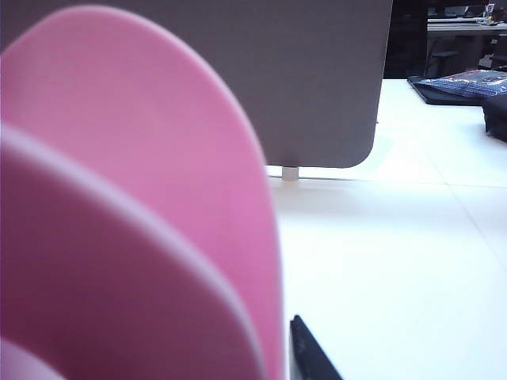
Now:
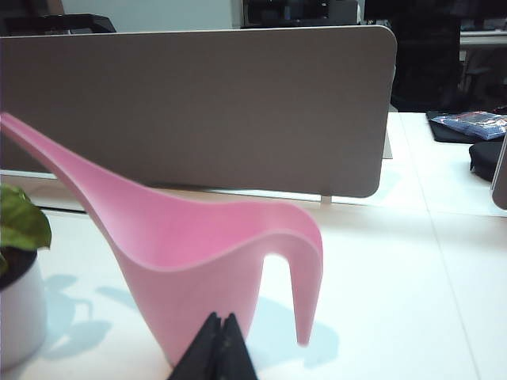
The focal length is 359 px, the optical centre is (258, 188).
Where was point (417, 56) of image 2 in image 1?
hidden
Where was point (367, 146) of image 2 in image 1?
[356, 75]
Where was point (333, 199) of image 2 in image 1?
[300, 171]
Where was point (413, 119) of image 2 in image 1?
[394, 85]
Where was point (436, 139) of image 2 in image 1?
[428, 102]
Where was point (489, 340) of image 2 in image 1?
out of view
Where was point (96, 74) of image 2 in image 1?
out of view
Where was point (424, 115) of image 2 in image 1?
[405, 80]
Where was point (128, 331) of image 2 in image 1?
out of view
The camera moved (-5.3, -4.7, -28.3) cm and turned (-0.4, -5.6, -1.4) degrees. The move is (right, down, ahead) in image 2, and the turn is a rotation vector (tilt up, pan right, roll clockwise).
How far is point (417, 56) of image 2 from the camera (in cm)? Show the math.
Match in image 1: hidden, so can't triangulate
Depth ≈ 254.3 cm
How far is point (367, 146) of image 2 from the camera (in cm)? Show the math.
Match in image 1: (356, 75)
Lens distortion: small
With the camera's turn undone = (356, 75) rotated by (0.4, 5.6, 1.4) degrees = (398, 71)
Disparity in y = 71 − 146 = -75 px
Pixels from centre = 71 − 188 = -117 px
Depth = (focal length × move down − pixels from centre × move ahead) / disparity = (359 × (-4.7) − (-117) × (-28.3)) / (-75) = (-1687.3 − 3311.1) / (-75) = -4998.4 / (-75) = 66.6 cm
